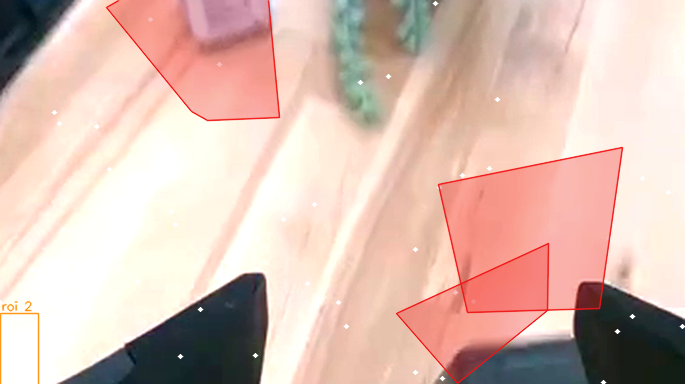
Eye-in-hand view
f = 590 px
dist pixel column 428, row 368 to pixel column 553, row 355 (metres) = 0.09
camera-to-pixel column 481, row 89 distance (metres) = 0.31
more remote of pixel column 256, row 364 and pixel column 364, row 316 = pixel column 364, row 316
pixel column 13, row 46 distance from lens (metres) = 0.31
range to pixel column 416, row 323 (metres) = 0.25
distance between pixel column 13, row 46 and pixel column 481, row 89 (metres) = 0.24
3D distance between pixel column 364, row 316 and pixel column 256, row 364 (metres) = 0.16
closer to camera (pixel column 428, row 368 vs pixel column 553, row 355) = pixel column 553, row 355
